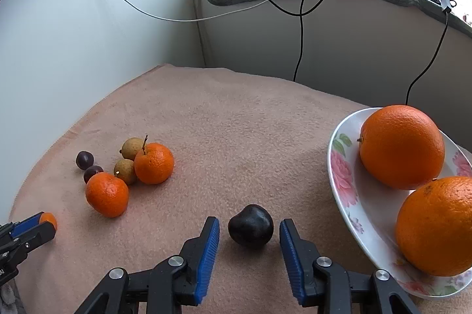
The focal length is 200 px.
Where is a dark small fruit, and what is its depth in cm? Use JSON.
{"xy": [250, 228], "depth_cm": 11.4}
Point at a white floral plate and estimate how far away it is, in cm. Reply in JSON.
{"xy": [370, 205], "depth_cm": 12.4}
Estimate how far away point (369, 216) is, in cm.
11.6
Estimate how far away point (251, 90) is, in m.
0.249
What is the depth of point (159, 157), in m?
0.157
